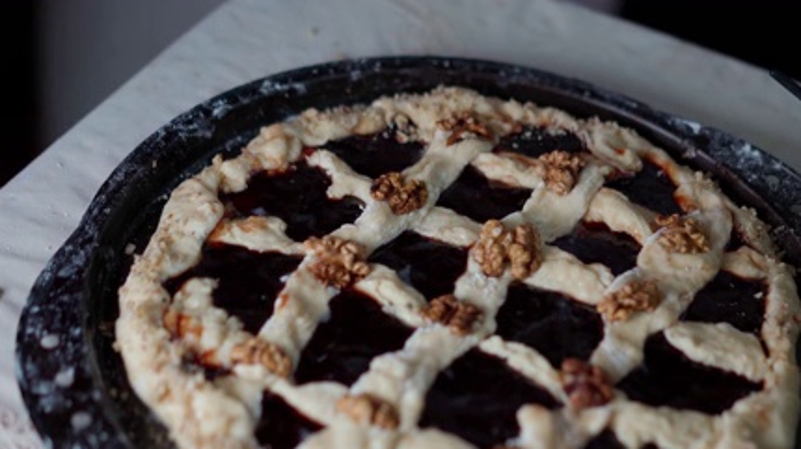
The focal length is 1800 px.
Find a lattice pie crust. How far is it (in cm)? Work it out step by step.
Pixel: (468, 351)
Edges: (122, 289), (798, 407)
Apparent size = √((798 − 122)² + (407 − 289)²) = 686 px
Actual size ≈ 27.8 cm
Depth = focal length × actual size / apparent size = 1800 × 27.8 / 686 = 72.9 cm
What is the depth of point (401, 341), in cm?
72.9
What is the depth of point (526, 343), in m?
0.736
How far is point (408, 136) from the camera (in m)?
0.838
